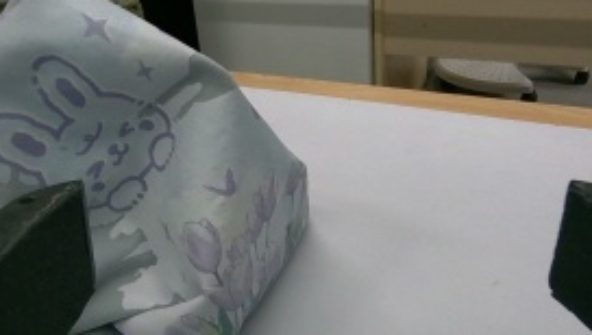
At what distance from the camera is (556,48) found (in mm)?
1337

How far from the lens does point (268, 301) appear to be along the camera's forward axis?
270 mm

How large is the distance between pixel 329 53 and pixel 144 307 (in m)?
1.547

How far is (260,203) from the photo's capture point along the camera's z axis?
0.245 metres

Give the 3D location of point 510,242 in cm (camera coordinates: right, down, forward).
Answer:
(13.2, 4.6, 29.7)

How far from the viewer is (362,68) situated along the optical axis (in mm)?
1655

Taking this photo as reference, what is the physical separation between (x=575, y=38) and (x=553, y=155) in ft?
3.677

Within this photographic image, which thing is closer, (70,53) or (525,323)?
(70,53)

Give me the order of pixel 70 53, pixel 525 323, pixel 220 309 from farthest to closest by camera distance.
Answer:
pixel 525 323, pixel 220 309, pixel 70 53

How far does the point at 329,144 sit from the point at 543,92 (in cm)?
171.7

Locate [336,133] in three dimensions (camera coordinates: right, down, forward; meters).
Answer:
(0.037, -0.032, 0.448)

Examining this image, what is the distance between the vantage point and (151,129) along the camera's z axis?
217 millimetres

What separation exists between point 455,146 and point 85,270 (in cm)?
36.5

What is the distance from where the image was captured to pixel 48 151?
200 mm

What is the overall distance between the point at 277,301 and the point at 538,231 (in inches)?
6.73

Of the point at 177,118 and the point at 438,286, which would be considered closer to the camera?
the point at 177,118

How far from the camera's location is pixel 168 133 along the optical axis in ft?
0.720

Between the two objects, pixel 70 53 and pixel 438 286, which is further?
pixel 438 286

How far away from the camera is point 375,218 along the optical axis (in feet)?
1.081

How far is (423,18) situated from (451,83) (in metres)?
0.532

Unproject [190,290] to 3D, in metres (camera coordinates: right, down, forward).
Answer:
(-0.048, 0.056, 0.213)

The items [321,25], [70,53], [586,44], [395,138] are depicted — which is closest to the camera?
[70,53]

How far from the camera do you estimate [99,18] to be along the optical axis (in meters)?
0.201
